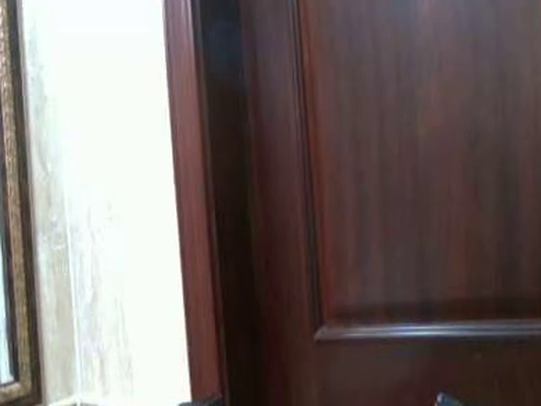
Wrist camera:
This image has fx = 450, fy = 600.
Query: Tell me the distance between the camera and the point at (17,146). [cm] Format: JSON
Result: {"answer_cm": 100.6}
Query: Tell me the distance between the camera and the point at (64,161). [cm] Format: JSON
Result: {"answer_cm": 111.5}
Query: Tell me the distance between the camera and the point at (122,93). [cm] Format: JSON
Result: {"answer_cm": 99.3}
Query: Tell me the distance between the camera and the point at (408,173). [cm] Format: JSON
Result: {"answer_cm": 71.0}
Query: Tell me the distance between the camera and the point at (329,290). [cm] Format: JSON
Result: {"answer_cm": 79.2}
